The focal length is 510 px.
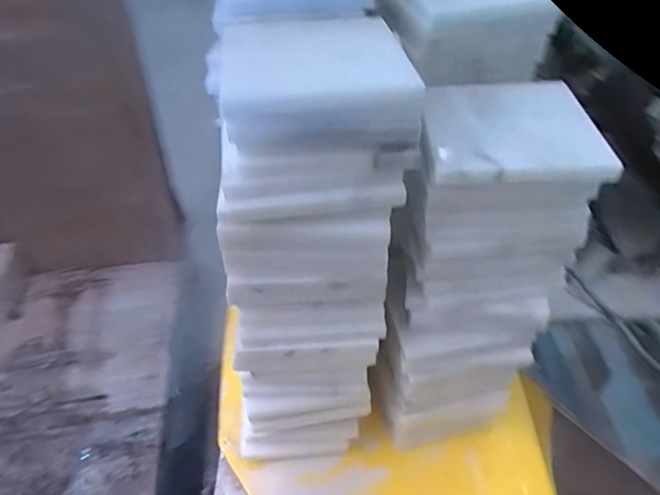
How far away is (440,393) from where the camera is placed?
428mm

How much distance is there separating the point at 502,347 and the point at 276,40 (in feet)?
0.893

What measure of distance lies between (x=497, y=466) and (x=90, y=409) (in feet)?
3.130

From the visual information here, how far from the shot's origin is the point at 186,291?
1.372 meters

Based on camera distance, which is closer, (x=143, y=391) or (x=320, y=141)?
(x=320, y=141)

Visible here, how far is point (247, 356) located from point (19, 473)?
36.89 inches

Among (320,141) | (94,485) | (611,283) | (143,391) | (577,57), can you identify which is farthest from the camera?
(143,391)

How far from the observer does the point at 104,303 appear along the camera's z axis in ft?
4.458

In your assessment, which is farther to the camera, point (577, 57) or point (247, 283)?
point (577, 57)

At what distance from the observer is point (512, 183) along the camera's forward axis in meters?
0.289

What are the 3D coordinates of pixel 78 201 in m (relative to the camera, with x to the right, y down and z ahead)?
(-0.687, -0.124, 1.391)

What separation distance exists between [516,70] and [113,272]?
4.298 ft

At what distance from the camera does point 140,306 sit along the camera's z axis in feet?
4.451

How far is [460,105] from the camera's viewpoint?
13.24 inches

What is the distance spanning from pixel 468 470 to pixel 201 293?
3.404ft

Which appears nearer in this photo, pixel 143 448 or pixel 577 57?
pixel 577 57

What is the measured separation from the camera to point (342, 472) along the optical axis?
480 millimetres

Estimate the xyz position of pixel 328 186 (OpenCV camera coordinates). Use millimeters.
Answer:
(-1, -34, 283)

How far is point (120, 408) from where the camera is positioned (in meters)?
1.121

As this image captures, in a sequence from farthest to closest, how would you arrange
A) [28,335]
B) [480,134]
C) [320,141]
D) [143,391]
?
[28,335]
[143,391]
[480,134]
[320,141]

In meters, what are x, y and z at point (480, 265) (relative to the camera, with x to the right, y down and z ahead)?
(0.099, 0.012, 0.337)

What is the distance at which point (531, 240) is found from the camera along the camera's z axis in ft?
1.064
